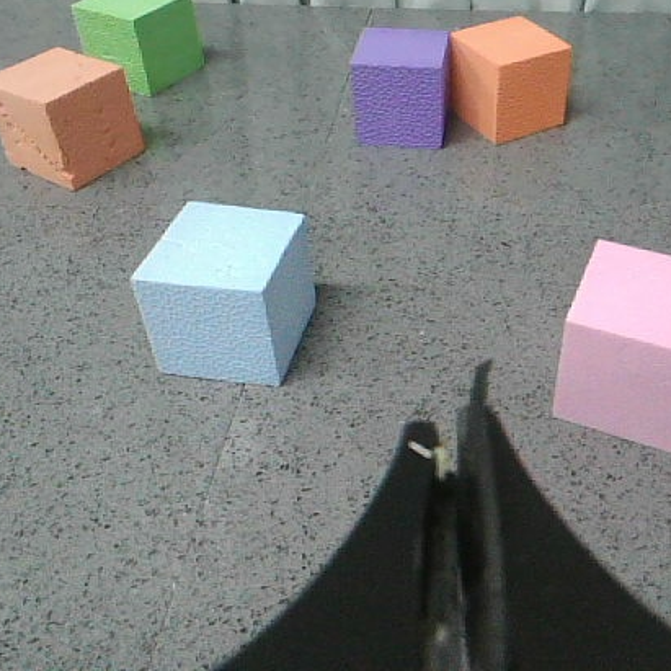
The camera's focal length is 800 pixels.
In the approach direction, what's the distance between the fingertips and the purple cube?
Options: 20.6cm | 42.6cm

42.6cm

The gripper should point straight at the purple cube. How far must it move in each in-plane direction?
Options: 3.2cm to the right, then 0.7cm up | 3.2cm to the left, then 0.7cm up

3.2cm to the left, then 0.7cm up

